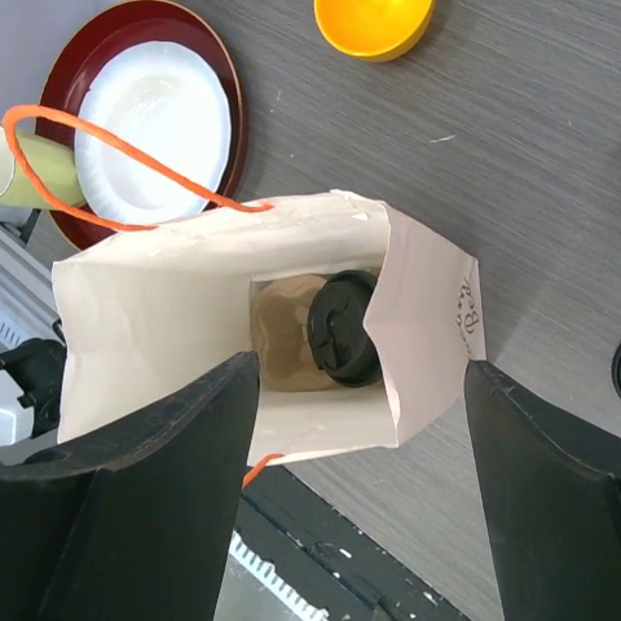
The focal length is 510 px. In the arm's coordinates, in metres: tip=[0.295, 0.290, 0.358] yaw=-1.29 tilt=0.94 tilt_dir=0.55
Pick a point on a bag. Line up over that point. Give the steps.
Bag: pixel (153, 303)
Going straight down, the gripper lands at: (490, 337)
Offset right in the picture ~ -0.207 m
Offset up in the picture ~ 0.025 m
Picture right, in the arm's axes = (cos(yaw), sin(yaw)) = (cos(-1.29), sin(-1.29)) = (0.277, -0.961)
Picture up, in the arm's axes = (-sin(yaw), cos(yaw)) = (0.961, 0.277)
Move = offset right * picture right + offset up * picture up = -0.207 * (0.277, -0.961) + 0.025 * (0.961, 0.277) = (-0.033, 0.206) m
Target = tip + move = (0.295, 0.290) + (-0.033, 0.206) = (0.262, 0.496) m
Length of the move = sqrt((-0.033)**2 + 0.206**2) = 0.209 m
Lined up to begin with (within 0.02 m)? 0.209 >= 0.02, so no
